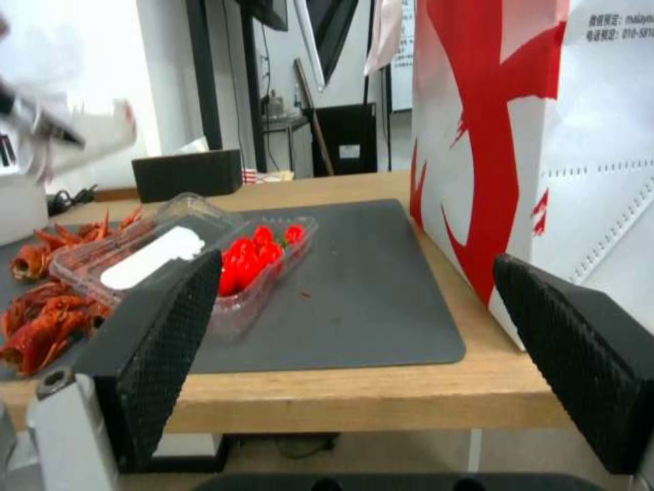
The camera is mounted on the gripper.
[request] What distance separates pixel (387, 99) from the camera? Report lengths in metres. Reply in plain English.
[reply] Roughly 2.557 metres.
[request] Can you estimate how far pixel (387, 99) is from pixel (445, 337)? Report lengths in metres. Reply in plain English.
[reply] Just about 2.494 metres.
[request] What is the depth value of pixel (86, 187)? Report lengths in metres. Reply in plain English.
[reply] I'd say 0.879 metres.
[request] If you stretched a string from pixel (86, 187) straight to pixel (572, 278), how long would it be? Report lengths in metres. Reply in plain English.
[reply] Estimated: 1.059 metres.
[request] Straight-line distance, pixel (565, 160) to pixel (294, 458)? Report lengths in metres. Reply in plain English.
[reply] Roughly 1.186 metres.
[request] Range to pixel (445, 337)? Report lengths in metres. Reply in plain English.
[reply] 0.268 metres or so.
